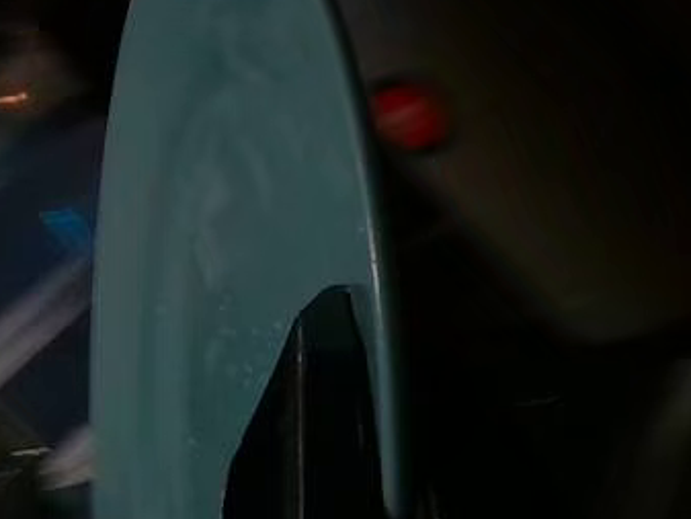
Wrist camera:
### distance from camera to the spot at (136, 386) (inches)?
I'd estimate 8.6 inches.

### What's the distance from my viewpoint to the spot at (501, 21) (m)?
0.353 metres.

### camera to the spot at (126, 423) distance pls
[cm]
It's 22.1 centimetres away.

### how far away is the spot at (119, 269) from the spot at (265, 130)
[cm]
About 9.5 centimetres apart.

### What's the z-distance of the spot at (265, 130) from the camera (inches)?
That's 5.9 inches.

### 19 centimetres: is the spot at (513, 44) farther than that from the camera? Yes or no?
yes

